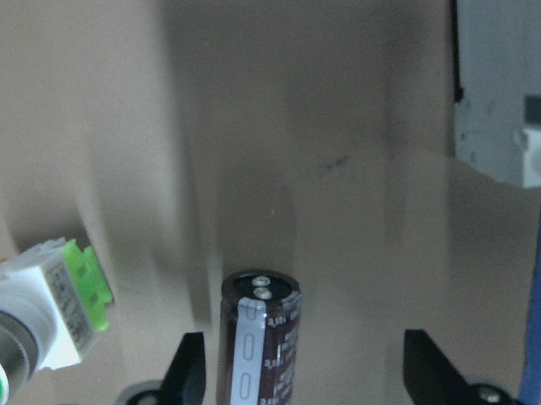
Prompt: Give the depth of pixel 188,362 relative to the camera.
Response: Estimated at 12.8 cm.

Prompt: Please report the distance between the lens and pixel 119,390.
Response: Maybe 17.6 cm.

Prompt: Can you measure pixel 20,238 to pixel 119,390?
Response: Looks like 7.8 cm.

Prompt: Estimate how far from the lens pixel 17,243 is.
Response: Maybe 15.7 cm.

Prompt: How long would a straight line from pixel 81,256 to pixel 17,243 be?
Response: About 3.1 cm.

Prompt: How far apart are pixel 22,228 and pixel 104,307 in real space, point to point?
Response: ~4.4 cm

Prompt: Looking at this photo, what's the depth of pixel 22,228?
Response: The depth is 15.6 cm.

